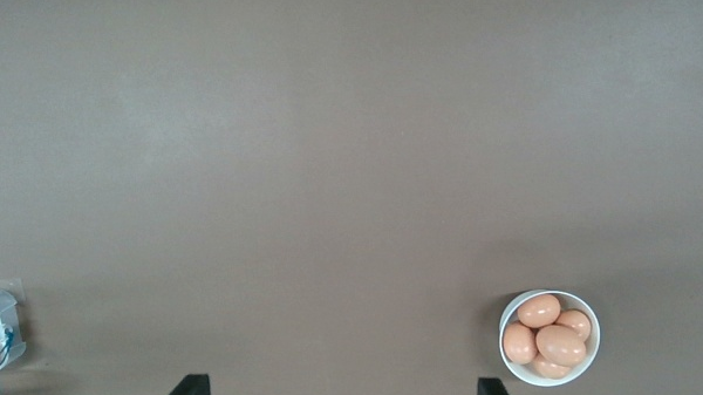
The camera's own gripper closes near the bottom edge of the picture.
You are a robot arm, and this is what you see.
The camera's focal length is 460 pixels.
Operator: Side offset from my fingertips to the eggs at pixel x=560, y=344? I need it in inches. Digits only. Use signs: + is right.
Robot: 8.6
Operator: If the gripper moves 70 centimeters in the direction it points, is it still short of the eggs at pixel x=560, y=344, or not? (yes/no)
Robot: no
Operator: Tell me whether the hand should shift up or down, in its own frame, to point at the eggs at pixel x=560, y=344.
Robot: down
